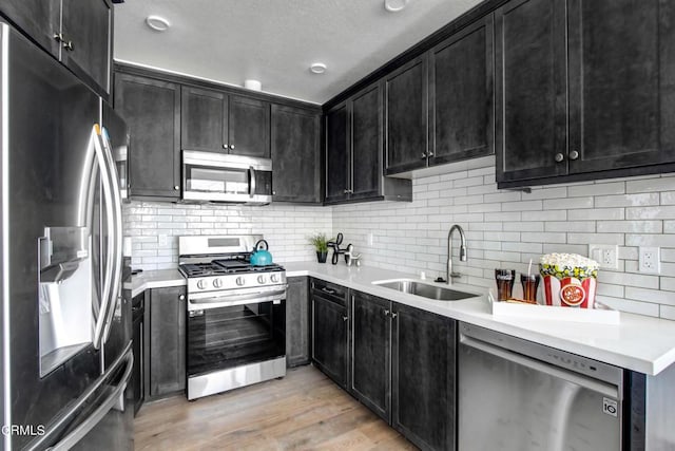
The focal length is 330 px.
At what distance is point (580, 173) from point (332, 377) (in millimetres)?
2264

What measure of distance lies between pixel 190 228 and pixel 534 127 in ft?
9.43

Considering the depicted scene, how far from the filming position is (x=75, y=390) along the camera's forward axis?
108 cm

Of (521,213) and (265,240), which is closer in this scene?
(521,213)

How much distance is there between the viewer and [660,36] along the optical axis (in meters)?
1.22

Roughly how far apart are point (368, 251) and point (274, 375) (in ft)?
4.65

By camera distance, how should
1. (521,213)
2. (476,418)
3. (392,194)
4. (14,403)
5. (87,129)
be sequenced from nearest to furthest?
(14,403)
(87,129)
(476,418)
(521,213)
(392,194)

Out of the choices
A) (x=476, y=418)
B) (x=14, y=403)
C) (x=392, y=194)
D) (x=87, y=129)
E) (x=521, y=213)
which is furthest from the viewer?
(x=392, y=194)

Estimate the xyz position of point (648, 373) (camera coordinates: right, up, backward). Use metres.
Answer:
(0.96, -0.46, -1.03)

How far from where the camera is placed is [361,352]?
94.3 inches

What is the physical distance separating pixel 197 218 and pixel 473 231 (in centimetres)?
246

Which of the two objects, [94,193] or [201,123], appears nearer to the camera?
[94,193]

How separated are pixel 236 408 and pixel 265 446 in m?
0.52

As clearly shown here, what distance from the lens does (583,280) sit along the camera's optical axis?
1.44 m

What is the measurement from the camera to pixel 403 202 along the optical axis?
2914 mm

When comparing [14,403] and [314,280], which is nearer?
[14,403]

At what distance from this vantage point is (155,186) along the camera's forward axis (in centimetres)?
274

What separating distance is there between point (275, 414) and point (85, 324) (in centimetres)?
165

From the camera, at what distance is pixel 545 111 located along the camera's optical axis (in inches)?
61.6

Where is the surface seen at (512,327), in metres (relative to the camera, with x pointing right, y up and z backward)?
(0.73, -0.43, -1.39)

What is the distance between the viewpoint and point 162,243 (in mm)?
3057

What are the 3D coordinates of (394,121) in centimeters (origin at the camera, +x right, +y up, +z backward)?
(43, 78, -251)

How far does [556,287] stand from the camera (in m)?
1.50
